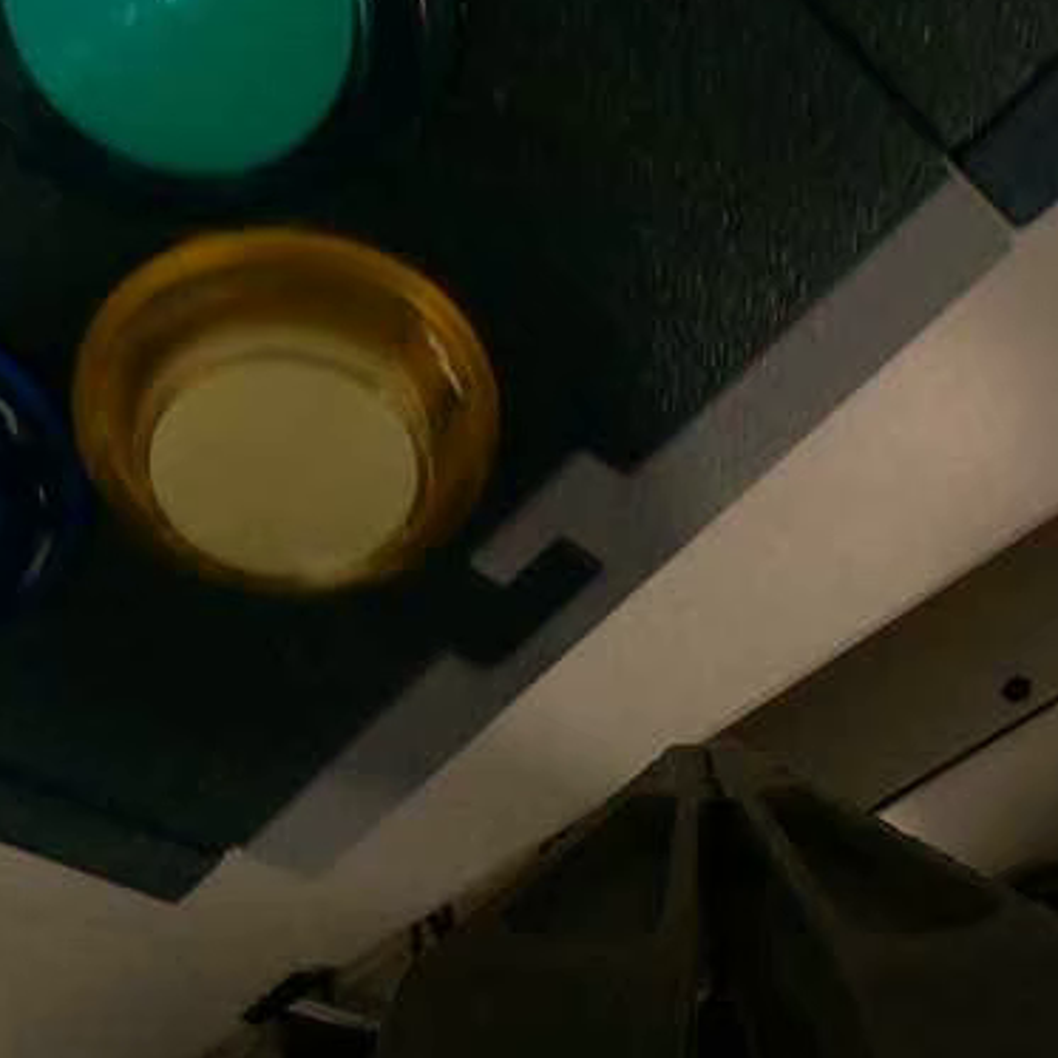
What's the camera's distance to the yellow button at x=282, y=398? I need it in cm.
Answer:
The estimated depth of the yellow button at x=282, y=398 from the camera is 8.8 cm.
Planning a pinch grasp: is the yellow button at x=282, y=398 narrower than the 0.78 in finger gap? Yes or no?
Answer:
No
